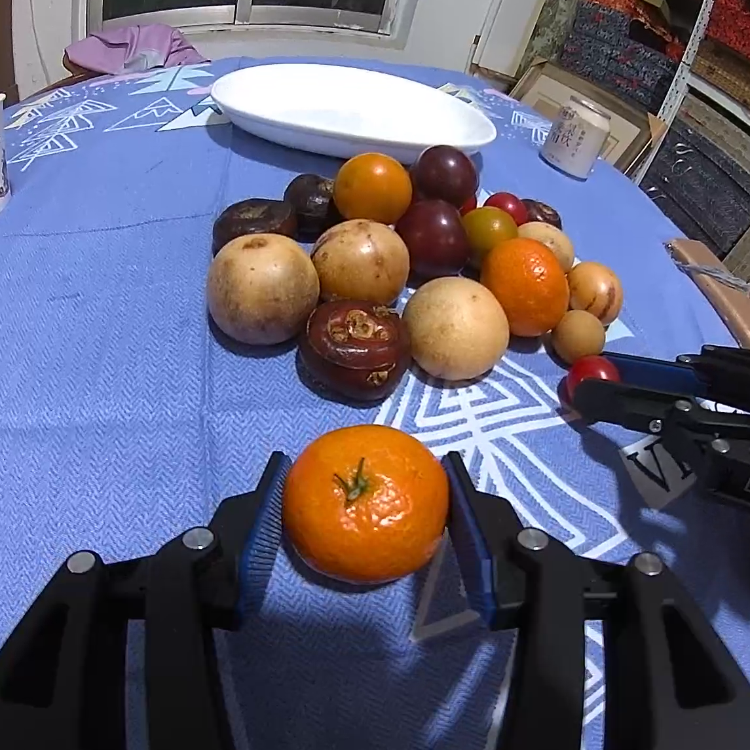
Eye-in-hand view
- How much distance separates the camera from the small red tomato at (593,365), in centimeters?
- The small red tomato at (593,365) has a depth from the camera of 16.0 centimetres.
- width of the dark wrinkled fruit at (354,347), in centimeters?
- The real width of the dark wrinkled fruit at (354,347) is roughly 4.1 centimetres.
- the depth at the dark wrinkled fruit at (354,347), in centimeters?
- From where the picture was taken, the dark wrinkled fruit at (354,347) is about 14.2 centimetres away.
